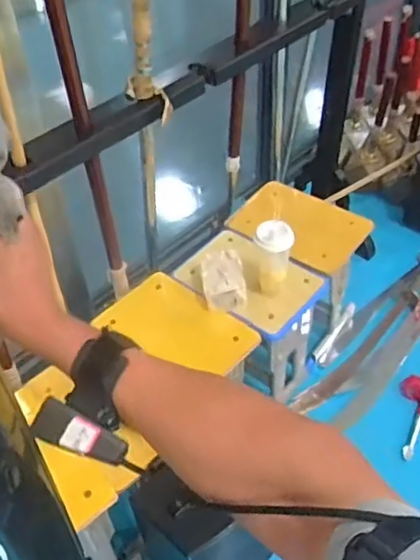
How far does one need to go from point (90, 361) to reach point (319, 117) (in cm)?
177.5

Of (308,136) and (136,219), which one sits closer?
(136,219)

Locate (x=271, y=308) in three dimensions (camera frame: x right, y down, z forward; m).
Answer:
(0.151, 0.070, 1.454)

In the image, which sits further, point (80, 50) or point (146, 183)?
point (80, 50)

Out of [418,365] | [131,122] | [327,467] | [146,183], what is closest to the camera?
[327,467]

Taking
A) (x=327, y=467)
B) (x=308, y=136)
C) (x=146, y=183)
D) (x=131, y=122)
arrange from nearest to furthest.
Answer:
(x=327, y=467) → (x=131, y=122) → (x=146, y=183) → (x=308, y=136)

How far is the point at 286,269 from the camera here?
4.797 feet

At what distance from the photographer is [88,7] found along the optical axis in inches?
75.52

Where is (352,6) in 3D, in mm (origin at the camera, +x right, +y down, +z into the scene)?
(419, -804, 1775)

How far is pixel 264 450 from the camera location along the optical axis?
0.38m

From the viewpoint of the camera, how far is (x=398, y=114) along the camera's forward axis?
8.358ft

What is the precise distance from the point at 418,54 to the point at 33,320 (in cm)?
262.7

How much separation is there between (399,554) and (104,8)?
192.2 centimetres

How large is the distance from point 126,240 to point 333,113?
0.93 metres

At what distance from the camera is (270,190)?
6.117 feet

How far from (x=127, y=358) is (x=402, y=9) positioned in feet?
8.70

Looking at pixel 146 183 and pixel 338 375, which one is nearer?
pixel 146 183

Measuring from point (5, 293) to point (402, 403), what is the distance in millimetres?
1607

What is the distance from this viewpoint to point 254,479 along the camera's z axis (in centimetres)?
37.9

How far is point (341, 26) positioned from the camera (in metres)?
1.88

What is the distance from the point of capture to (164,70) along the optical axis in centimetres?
252.6

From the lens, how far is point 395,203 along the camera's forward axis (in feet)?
8.31

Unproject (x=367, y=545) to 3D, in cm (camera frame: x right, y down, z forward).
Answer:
(8.0, 13.5, 30.0)
